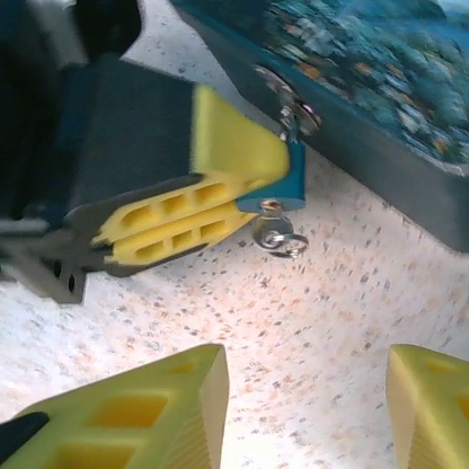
**The dark box near (458, 56) sideways from the fingers: how far in cm?**
Right: 4.5 centimeters.

**In the direction the gripper is pointing, how far off is the dark box near (458, 56) in cm?**
6.9 centimeters.

